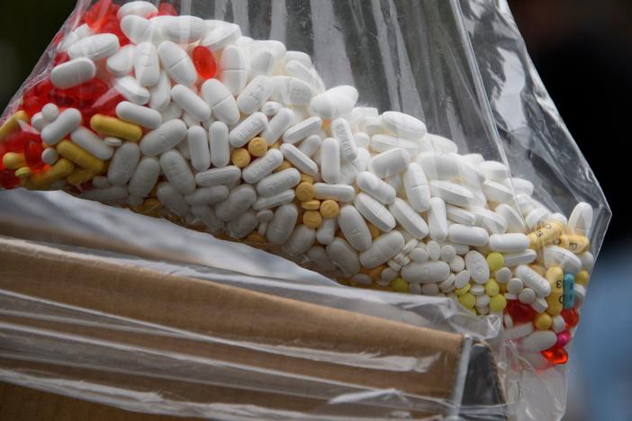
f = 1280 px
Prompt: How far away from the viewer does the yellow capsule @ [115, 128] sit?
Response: 449 mm

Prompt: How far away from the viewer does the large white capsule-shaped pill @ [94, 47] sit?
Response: 460 mm

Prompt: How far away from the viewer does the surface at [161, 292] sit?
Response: 441 mm

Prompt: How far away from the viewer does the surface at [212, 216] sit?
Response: 473 mm

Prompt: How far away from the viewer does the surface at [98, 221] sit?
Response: 525 mm

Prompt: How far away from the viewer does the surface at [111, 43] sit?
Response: 461 mm

